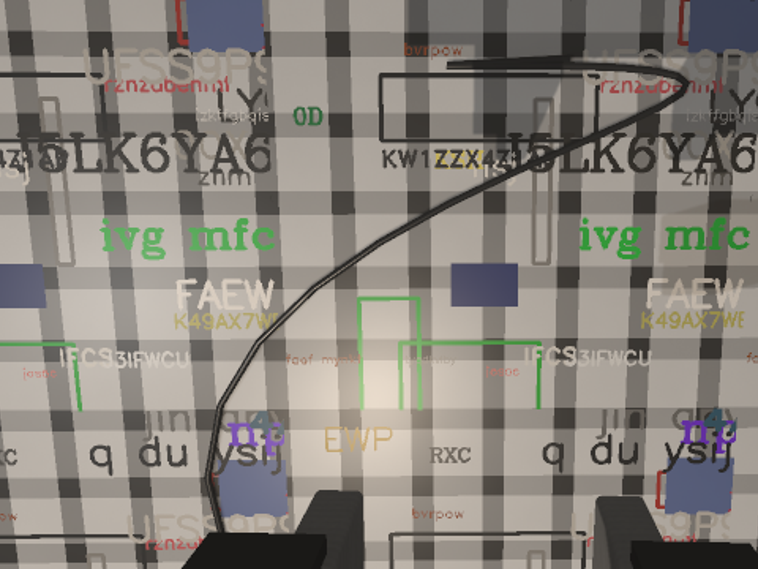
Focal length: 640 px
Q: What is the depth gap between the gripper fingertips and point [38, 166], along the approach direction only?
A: 0.165 meters
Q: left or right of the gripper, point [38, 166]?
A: left
